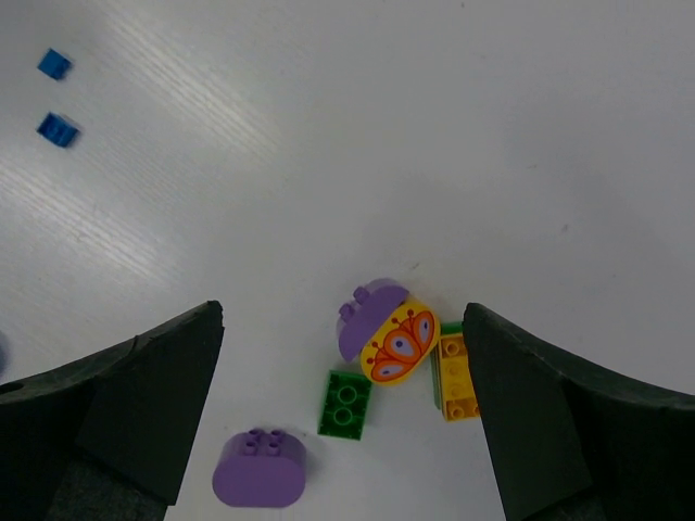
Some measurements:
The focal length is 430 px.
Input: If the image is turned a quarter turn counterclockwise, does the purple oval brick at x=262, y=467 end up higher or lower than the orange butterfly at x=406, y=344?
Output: lower
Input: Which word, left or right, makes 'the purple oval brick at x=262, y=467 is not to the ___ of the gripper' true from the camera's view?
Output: right
